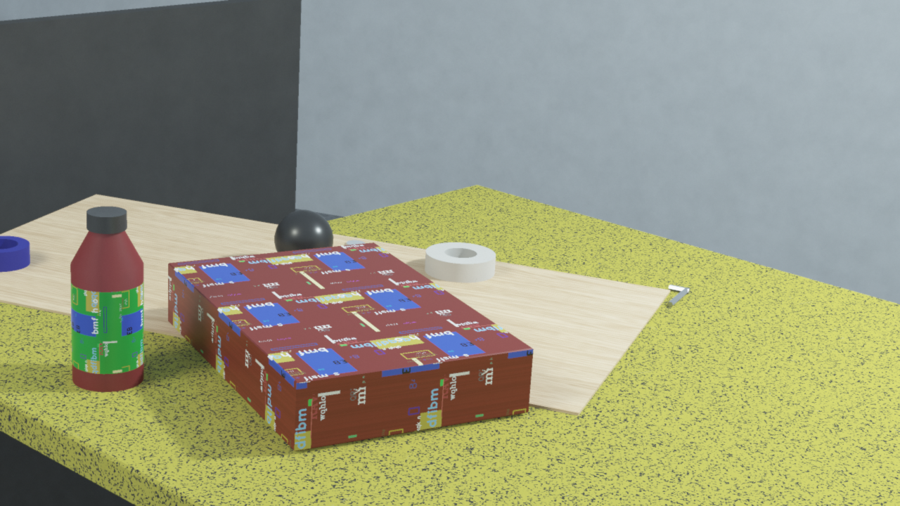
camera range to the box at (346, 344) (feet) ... 3.8
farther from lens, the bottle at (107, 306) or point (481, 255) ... point (481, 255)
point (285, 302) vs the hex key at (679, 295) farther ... hex key at (679, 295)
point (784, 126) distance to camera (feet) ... 11.7
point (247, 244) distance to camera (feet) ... 5.1
